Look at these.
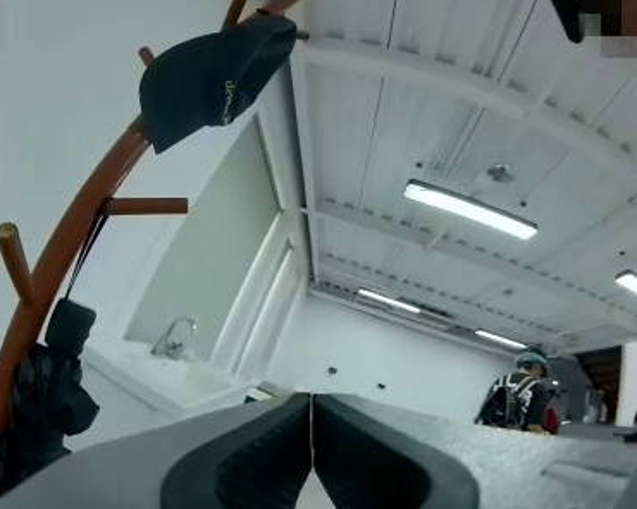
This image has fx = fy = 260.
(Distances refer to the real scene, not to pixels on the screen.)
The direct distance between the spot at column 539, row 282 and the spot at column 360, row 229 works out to 2.42 meters.
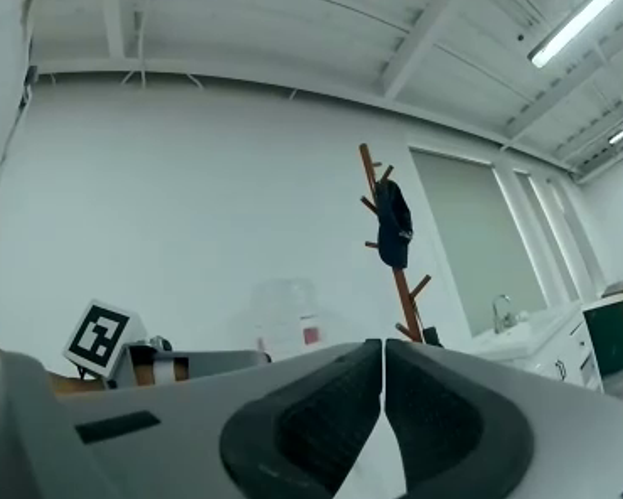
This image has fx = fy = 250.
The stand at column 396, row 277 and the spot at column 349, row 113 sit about 1.61 meters from each other.
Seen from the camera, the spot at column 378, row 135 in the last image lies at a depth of 1.84 meters.
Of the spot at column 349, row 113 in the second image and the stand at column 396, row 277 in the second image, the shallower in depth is the stand at column 396, row 277 in the second image.
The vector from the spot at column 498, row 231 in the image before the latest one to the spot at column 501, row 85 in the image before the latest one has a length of 1.63 meters.
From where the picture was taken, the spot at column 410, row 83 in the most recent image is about 1.80 meters away.
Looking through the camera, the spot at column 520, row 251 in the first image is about 2.59 meters away.
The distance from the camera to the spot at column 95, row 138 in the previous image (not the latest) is 0.64 meters.
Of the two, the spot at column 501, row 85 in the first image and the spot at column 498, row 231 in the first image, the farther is the spot at column 498, row 231 in the first image.
